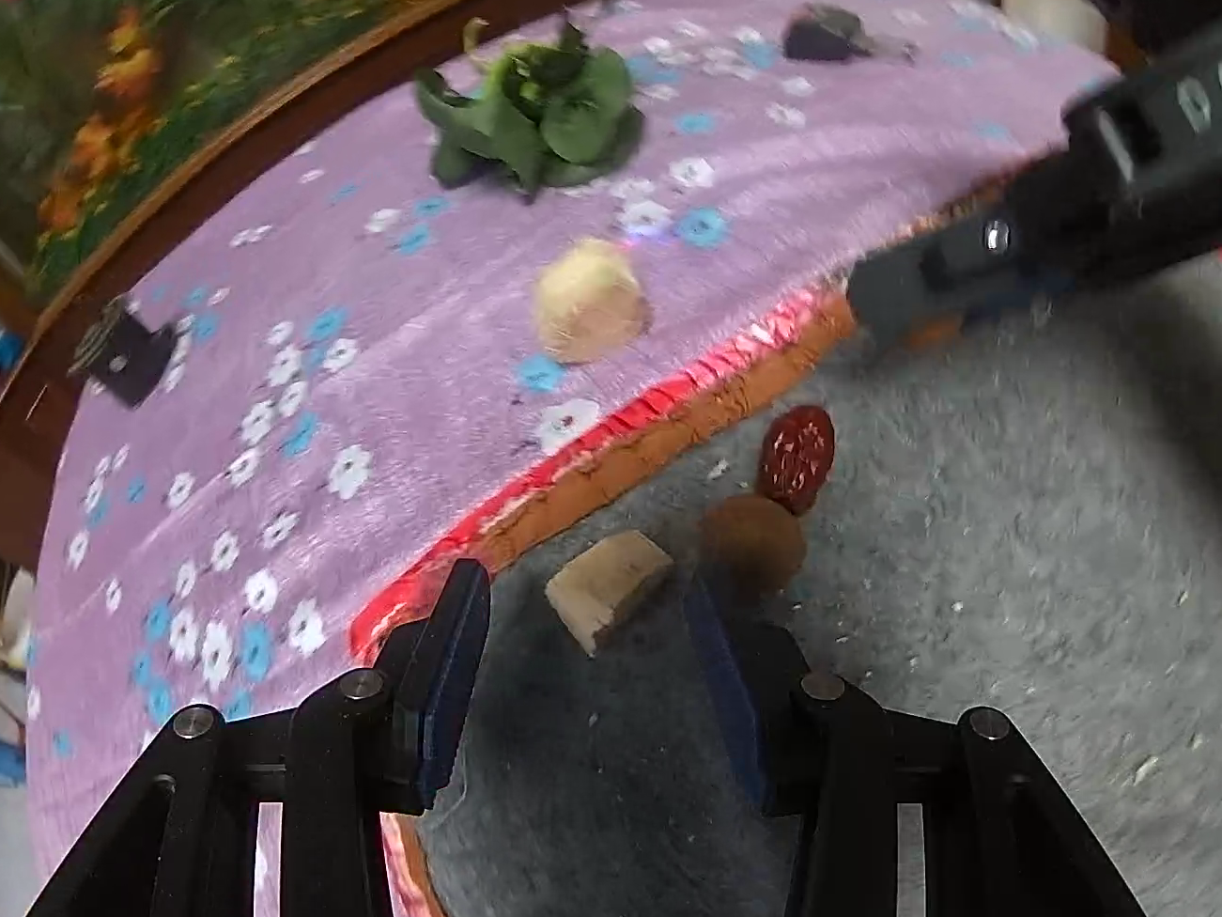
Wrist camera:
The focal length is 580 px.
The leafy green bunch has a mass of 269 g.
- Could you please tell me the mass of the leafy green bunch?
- 269 g
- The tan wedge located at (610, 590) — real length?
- 2.9 centimetres
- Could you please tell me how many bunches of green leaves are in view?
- There is one bunch of green leaves.
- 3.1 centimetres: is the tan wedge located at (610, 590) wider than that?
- No
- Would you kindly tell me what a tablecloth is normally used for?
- It is normally used to cover and protect or decorate a table.
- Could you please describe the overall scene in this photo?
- A gripper is held over a grey surface beside a purple cloth printed with white and blue flowers. A pale block-like piece, a brown rounded item and a dark red oval item lie on the grey surface, while a leafy green bunch and a pale rounded item sit on the cloth. Another dark mechanical arm reaches in from the right.
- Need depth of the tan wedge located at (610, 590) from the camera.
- 12.9 centimetres
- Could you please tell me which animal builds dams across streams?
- Beavers build dams across streams.
